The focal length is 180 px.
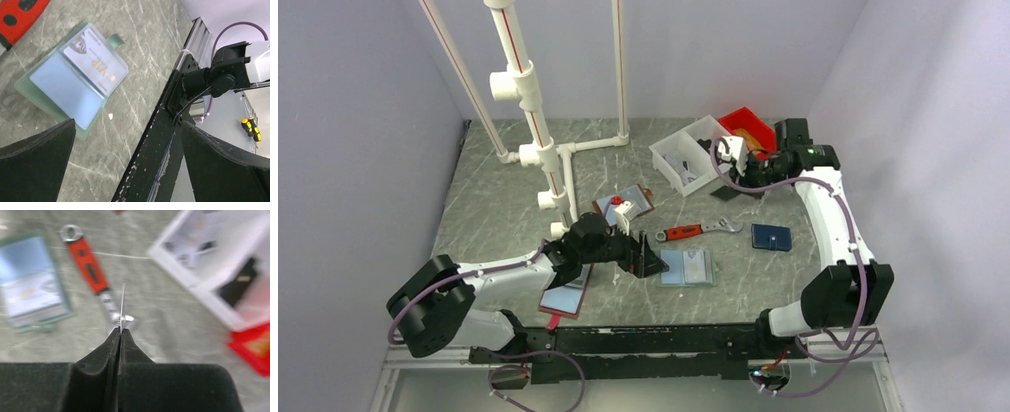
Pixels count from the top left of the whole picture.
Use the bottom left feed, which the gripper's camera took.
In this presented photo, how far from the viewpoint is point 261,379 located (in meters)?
0.439

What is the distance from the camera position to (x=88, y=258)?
0.321 metres

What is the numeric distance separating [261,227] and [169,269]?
0.546 ft

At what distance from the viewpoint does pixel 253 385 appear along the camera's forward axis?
436mm

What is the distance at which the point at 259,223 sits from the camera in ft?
1.025

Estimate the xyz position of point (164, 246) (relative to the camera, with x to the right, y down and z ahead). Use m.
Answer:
(0.056, -0.125, 0.353)

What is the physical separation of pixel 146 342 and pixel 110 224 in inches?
9.40

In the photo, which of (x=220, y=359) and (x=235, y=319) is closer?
(x=235, y=319)

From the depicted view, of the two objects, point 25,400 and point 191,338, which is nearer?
point 25,400

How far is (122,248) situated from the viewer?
0.346 m

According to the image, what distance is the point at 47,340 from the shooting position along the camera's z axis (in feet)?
1.092

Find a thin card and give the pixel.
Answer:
(122, 304)

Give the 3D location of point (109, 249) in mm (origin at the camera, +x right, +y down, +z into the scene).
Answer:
(-47, -117, 342)

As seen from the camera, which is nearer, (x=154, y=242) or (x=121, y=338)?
(x=121, y=338)

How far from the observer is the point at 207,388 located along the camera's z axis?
3.1 cm

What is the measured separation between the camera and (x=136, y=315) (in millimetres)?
363

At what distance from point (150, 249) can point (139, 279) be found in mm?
62

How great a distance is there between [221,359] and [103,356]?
39.4 cm
